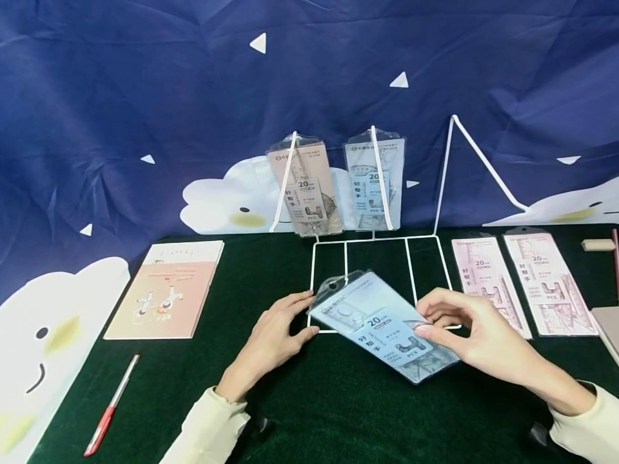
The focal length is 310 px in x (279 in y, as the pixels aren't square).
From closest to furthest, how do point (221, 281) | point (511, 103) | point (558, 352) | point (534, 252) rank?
point (511, 103) < point (558, 352) < point (534, 252) < point (221, 281)

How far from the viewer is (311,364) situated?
50.3 cm

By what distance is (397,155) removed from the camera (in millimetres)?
445

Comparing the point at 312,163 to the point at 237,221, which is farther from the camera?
the point at 237,221

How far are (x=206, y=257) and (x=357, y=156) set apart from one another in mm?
428

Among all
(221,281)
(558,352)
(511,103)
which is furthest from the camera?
(221,281)

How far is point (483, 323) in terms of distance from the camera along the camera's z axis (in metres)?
0.314

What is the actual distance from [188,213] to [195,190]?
10.3 cm

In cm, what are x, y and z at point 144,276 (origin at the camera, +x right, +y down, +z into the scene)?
(-35.2, 10.7, 70.5)

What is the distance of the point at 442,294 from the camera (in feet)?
1.124

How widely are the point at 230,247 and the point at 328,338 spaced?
32.7 cm

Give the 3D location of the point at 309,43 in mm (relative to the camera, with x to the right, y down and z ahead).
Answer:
(0, -244, 360)

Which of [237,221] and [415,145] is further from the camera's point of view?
[237,221]

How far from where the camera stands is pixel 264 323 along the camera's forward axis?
49.2 centimetres

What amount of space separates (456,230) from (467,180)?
0.160m

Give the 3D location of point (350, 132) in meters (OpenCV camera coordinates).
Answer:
(0.063, -0.168, 0.461)

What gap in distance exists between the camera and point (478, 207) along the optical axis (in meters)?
0.526

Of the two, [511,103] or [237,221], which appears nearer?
[511,103]

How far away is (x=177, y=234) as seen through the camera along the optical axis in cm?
80.5

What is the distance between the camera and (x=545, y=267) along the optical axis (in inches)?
20.30

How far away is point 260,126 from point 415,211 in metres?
0.336

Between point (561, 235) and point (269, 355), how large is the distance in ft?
1.932

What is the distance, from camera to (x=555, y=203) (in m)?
0.485
